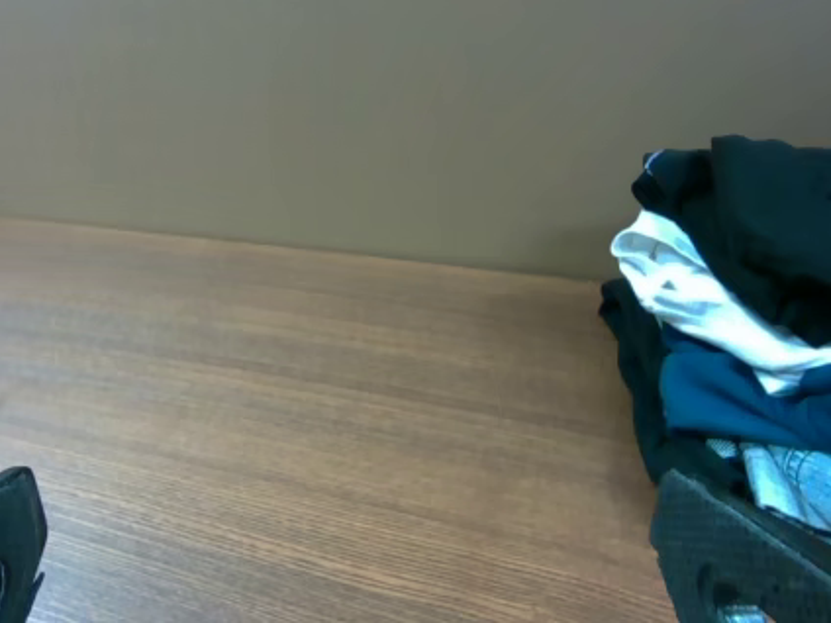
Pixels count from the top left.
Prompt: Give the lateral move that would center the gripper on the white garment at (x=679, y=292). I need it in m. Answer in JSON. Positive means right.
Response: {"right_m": 0.187}

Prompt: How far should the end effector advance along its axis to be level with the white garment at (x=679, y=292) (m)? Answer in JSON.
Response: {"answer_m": 0.266}

